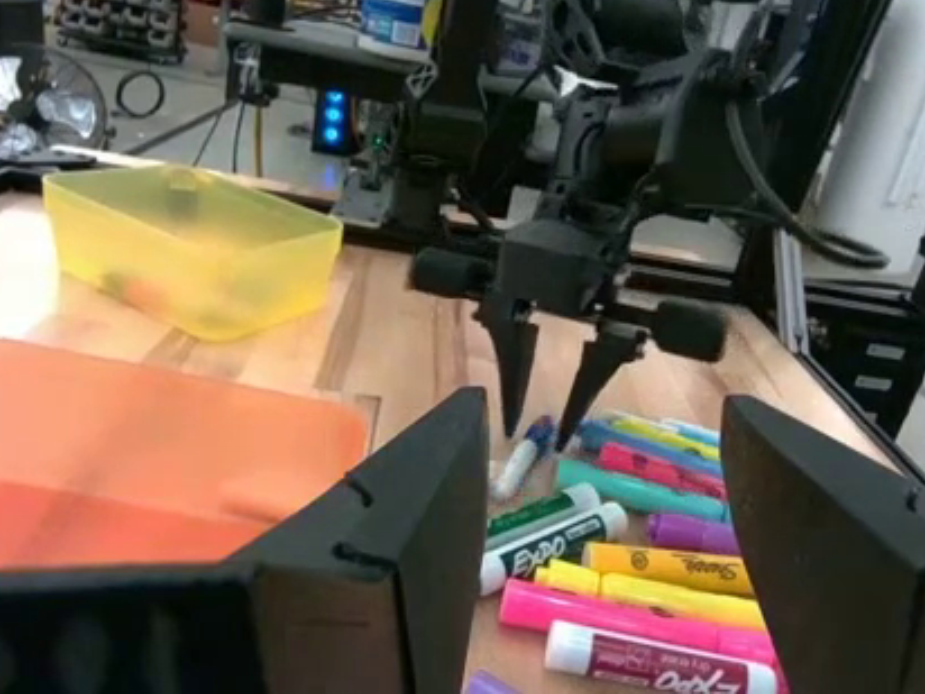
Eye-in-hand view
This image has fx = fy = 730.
- How far does the hand need to go straight ahead to be even with the teal Sharpie located at (643, 495)?
A: 240 mm
B: 641 mm
C: 392 mm
- A: 240 mm
- How far does the hand need to go straight ahead to be even with the yellow bin located at (214, 254)?
A: 730 mm
B: 1554 mm
C: 343 mm
D: 161 mm
- C: 343 mm
- What horizontal-and-vertical displacement aligns the gripper with the teal Sharpie located at (643, 495)?
A: left: 41 mm / down: 182 mm
B: right: 41 mm / down: 182 mm
C: right: 41 mm / up: 182 mm
D: left: 41 mm / up: 182 mm
- B: right: 41 mm / down: 182 mm
- how far left-right is the yellow bin located at (214, 254) relative to the hand
A: left: 222 mm
B: right: 222 mm
- A: left: 222 mm
